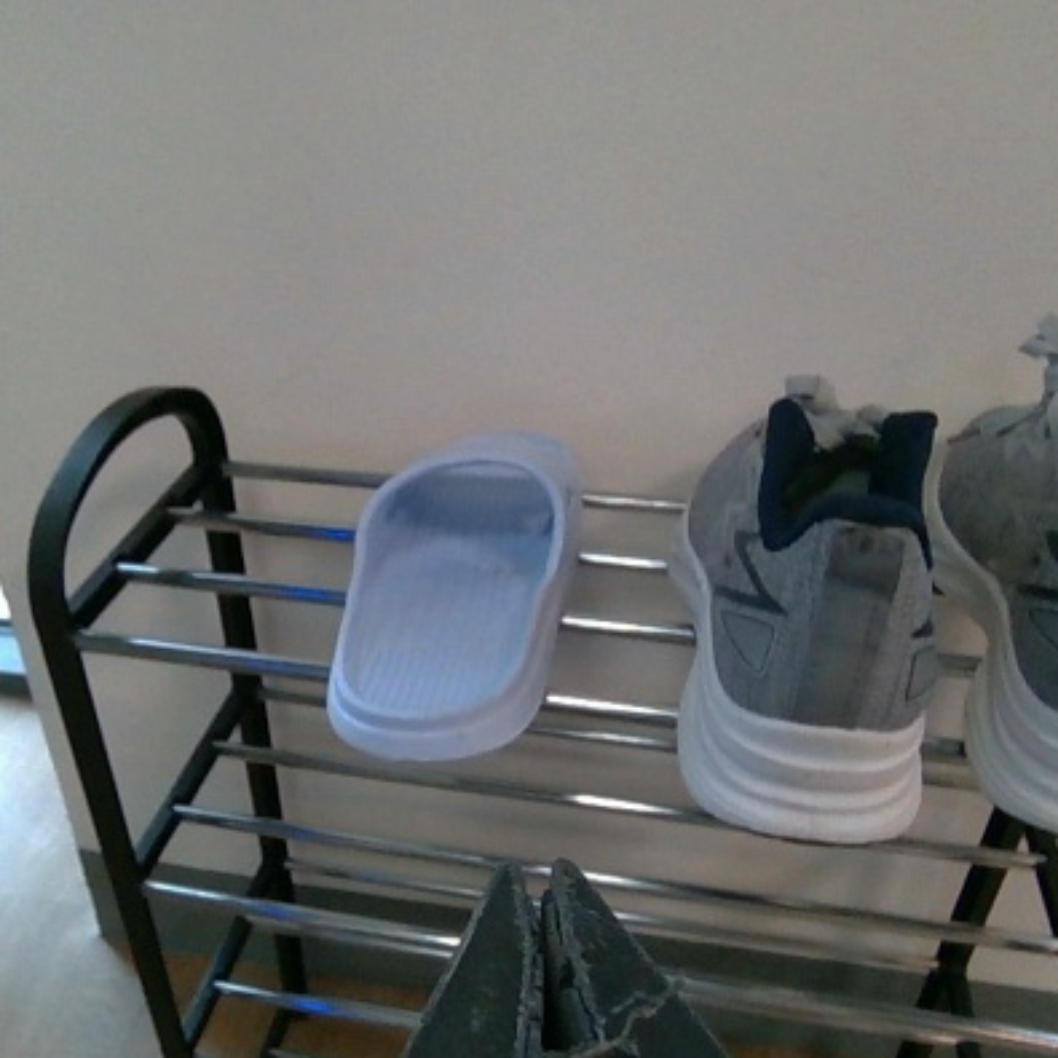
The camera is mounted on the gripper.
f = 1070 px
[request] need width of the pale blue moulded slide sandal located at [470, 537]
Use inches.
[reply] Best guess: 3.5 in.
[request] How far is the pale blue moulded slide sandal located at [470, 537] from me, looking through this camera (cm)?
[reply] The depth is 49.7 cm.
